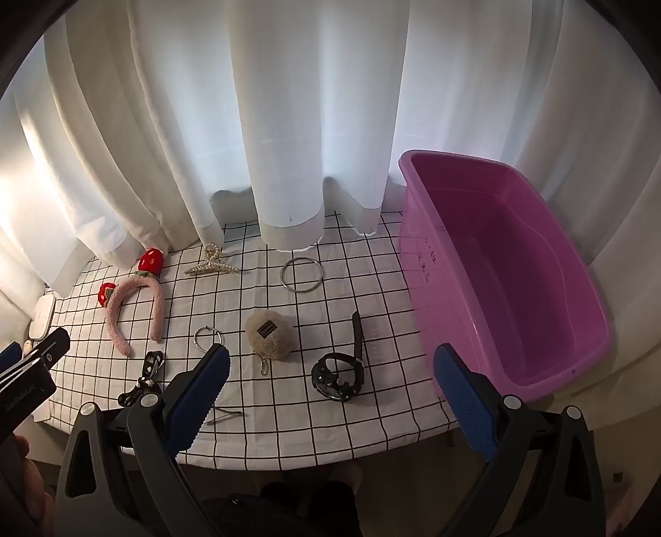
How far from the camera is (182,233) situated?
0.445m

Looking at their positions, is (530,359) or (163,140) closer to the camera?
(163,140)

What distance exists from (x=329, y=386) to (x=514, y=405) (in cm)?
25.6

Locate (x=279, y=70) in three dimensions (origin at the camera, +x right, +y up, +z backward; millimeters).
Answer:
(-57, 233, -208)

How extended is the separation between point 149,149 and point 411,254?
17.91 inches

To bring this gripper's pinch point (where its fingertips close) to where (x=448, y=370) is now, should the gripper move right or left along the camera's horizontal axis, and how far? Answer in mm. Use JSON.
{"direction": "right", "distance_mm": 49}

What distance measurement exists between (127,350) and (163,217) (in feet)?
0.830

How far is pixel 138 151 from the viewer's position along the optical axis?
11.03 inches

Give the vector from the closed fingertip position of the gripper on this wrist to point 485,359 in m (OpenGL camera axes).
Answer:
(0.122, -0.027, -0.042)

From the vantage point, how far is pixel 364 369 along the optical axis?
35.2 cm

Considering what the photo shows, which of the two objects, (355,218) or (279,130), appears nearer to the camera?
(279,130)

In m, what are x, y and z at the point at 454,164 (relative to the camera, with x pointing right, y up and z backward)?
(0.200, 0.188, -0.351)

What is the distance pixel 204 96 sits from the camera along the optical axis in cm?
27.1

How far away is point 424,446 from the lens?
869 millimetres

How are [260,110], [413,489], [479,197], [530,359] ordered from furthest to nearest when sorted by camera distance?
[413,489]
[479,197]
[530,359]
[260,110]

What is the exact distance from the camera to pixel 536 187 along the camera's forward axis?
0.341m

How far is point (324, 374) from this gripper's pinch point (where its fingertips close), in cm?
19.0

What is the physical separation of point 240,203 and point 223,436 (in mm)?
417

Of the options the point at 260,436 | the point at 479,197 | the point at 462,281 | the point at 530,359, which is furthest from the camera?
the point at 479,197

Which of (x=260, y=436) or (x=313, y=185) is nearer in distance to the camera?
(x=260, y=436)

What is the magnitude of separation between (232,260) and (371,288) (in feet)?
0.852

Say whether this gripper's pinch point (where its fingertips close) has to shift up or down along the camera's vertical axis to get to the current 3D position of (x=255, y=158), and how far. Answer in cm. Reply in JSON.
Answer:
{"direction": "up", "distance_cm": 19.9}

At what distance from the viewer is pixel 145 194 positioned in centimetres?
34.0

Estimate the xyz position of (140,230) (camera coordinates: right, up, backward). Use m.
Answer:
(-0.365, 0.094, -0.381)

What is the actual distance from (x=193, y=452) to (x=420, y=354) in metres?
0.375

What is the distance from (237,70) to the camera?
0.203m

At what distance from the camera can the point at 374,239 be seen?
0.484 m
